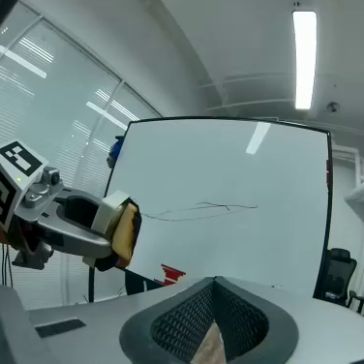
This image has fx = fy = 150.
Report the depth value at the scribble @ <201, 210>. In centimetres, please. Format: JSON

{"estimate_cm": 65.9}

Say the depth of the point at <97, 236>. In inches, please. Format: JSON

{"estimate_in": 6.7}

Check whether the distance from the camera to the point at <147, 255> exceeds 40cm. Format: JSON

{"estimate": true}

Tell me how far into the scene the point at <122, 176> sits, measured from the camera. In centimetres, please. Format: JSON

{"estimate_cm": 90.0}

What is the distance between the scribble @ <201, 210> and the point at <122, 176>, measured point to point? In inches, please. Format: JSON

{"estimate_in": 21.1}

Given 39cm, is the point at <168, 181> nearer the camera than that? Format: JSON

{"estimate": false}

